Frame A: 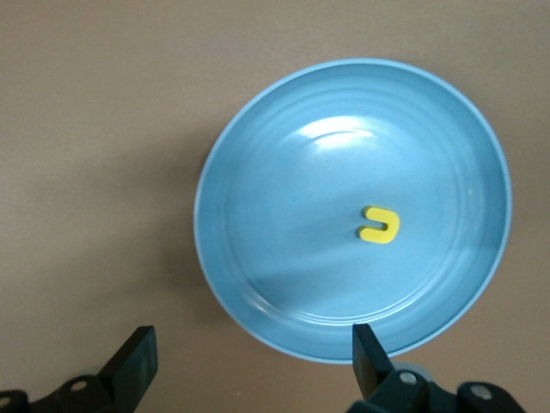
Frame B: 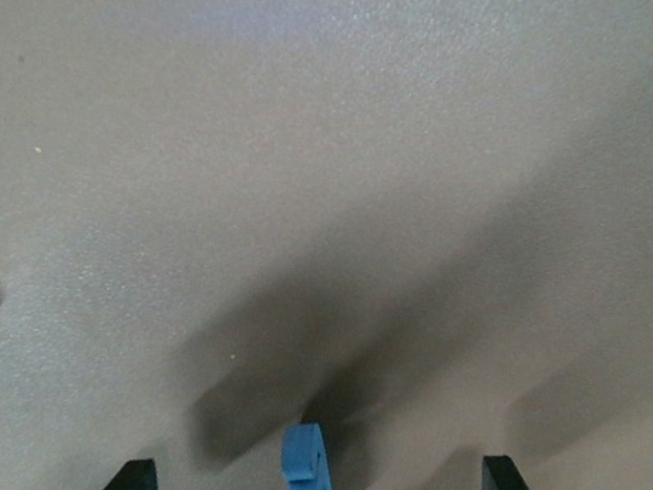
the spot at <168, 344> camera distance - 155 mm
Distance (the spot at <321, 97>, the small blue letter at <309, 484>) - 98 mm
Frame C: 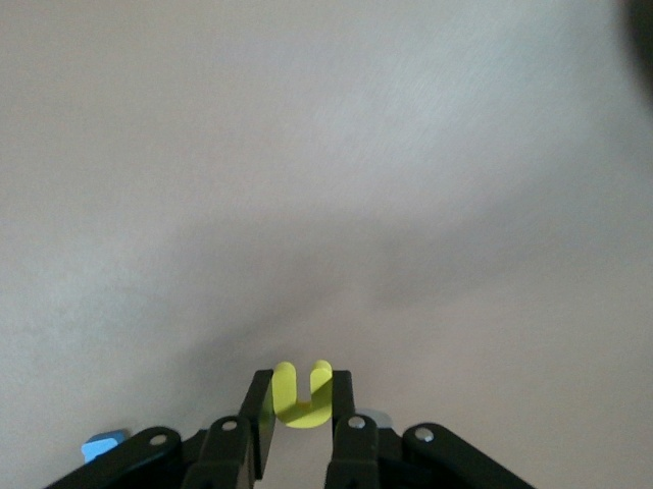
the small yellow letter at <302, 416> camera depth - 152 mm
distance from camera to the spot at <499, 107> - 220 mm
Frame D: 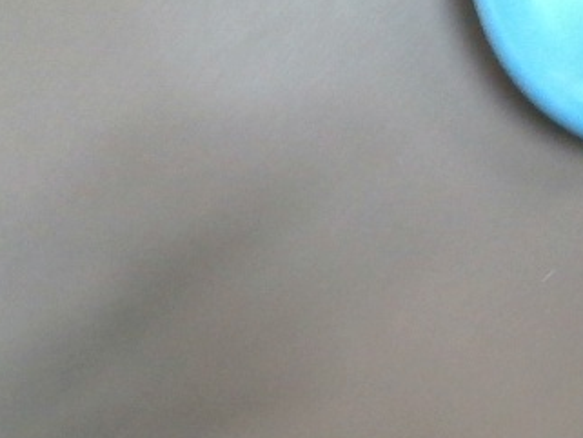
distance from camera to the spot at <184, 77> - 322 mm
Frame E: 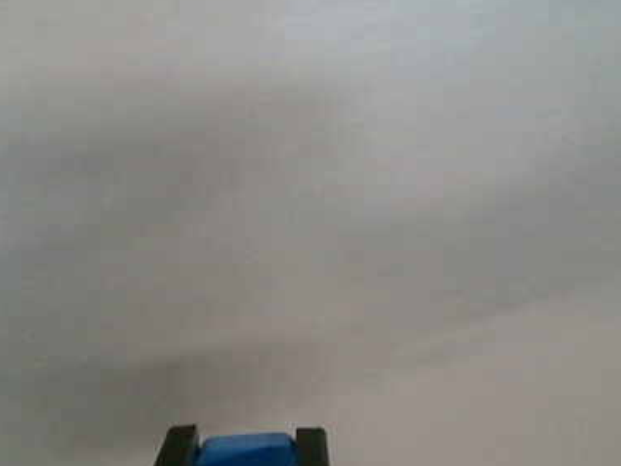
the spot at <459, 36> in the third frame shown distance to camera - 215 mm
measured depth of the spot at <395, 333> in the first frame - 235 mm
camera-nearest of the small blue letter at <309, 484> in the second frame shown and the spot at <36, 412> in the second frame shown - the small blue letter at <309, 484> in the second frame shown
